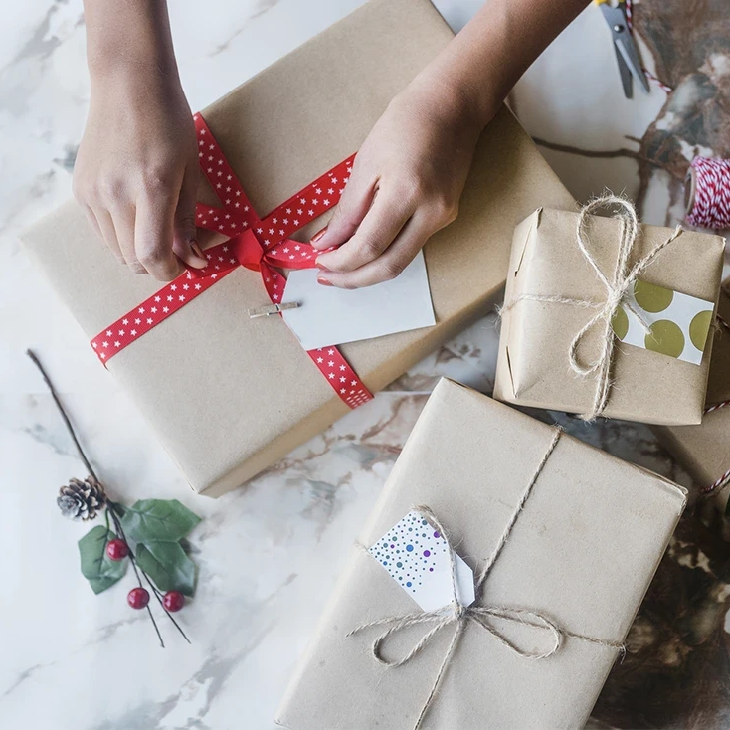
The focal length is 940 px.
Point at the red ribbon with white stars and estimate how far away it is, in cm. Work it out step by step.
Location: (248, 254)
Opposite edges: (105, 364), (353, 164)
Size in the image = sqrt((353 - 105)**2 + (364 - 164)**2) = 319 px
Physical size ~ 19.9 cm
Depth = focal length * physical size / size in the image = 940 * 19.9 / 319 = 58.6 cm
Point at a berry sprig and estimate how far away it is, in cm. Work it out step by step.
Location: (128, 537)
Opposite edges: (26, 351), (189, 642)
Size in the image = sqrt((189 - 26)**2 + (642 - 351)**2) = 334 px
Physical size ~ 23.7 cm
Depth = focal length * physical size / size in the image = 940 * 23.7 / 334 = 66.7 cm
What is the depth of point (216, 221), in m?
0.587
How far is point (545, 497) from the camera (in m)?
0.560
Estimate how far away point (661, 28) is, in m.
0.704
